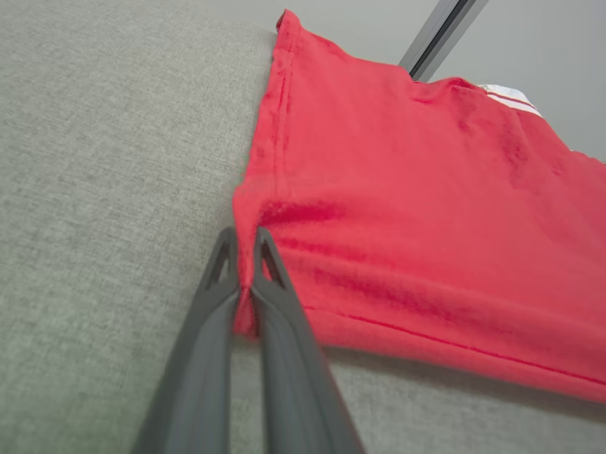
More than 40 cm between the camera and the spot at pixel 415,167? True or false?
false
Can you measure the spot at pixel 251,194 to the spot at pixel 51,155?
I'd say 8.1 cm.
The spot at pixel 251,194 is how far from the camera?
It's roughly 13.6 cm from the lens.
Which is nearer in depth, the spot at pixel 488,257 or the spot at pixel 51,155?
The closer one is the spot at pixel 51,155.
